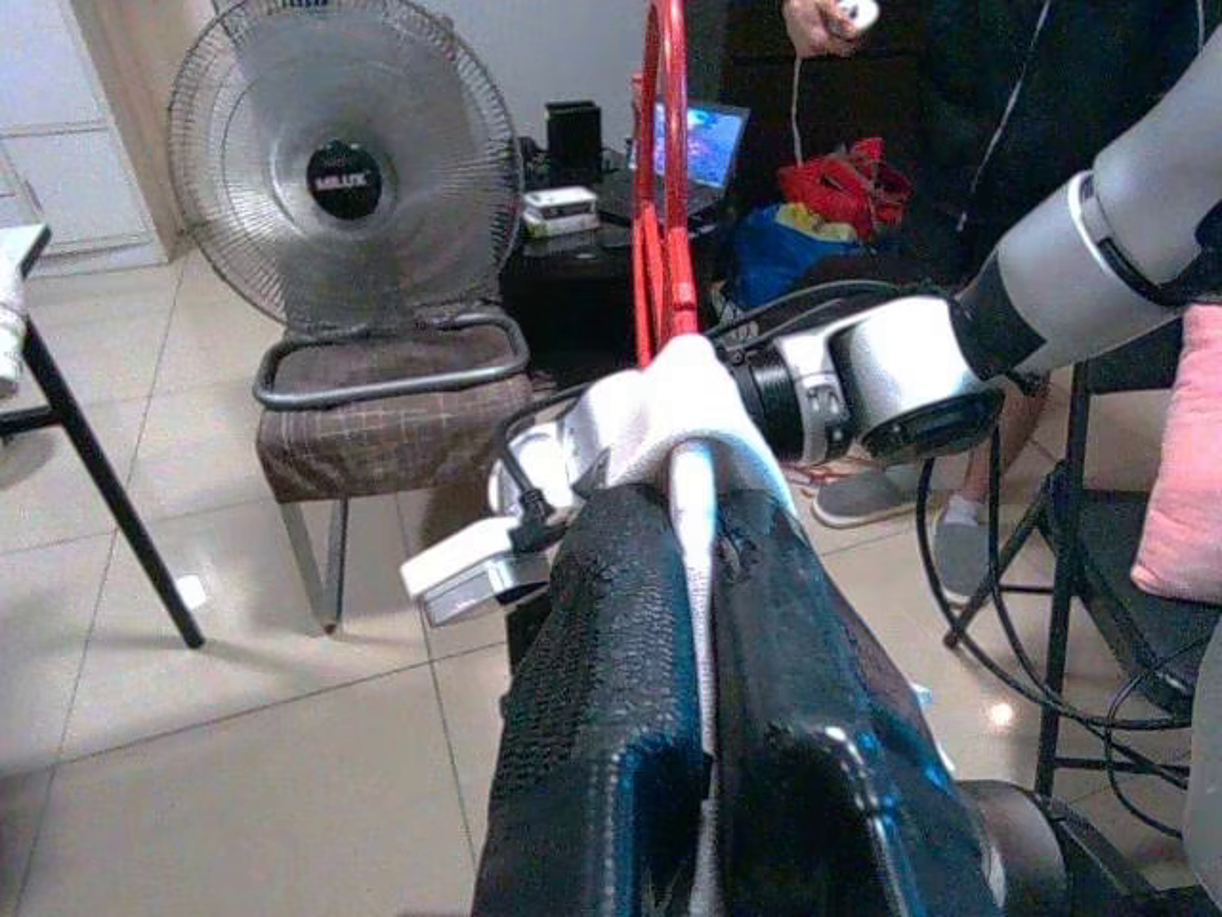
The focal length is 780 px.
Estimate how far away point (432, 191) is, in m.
1.061
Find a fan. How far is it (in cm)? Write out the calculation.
Location: (346, 163)
Edges: (184, 216), (519, 172)
Apparent size = √((519 − 184)² + (216 − 172)²) = 338 px
Real size ≈ 44.6 cm
Depth = focal length × real size / apparent size = 780 × 44.6 / 338 = 102.9 cm
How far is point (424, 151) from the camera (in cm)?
103.2
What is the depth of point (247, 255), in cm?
106.5
